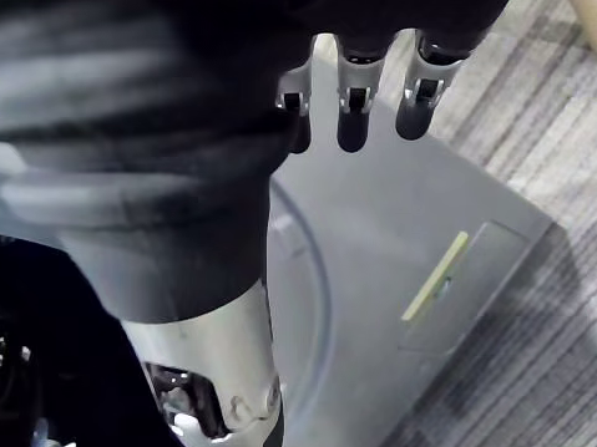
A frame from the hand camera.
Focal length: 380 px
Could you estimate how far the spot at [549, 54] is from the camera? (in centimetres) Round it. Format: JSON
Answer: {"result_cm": 45}
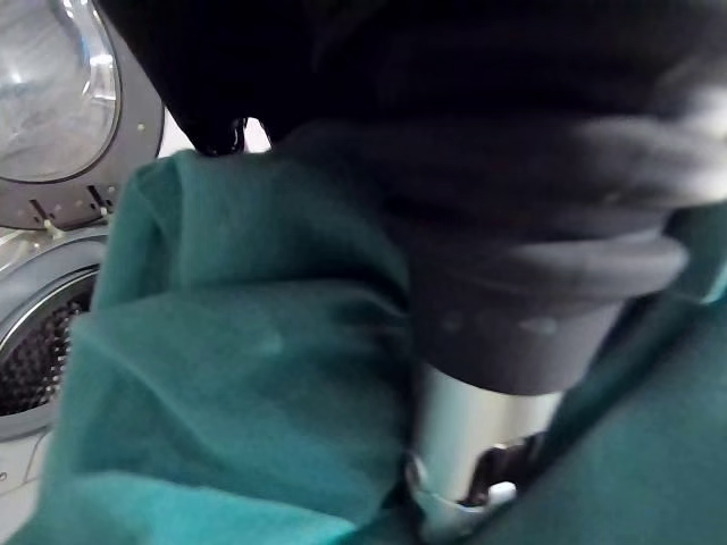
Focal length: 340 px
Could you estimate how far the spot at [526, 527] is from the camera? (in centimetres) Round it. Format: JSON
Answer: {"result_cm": 10}
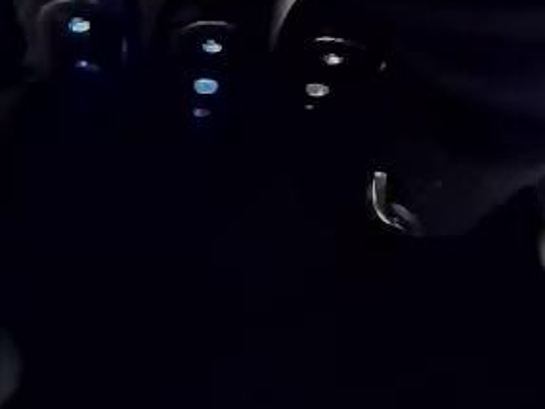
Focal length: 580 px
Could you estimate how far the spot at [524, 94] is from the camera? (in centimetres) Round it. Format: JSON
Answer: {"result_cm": 8}
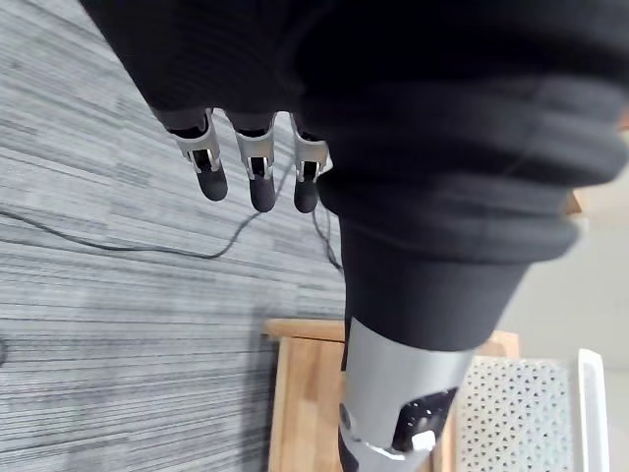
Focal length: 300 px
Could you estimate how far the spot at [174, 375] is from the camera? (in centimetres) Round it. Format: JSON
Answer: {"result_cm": 61}
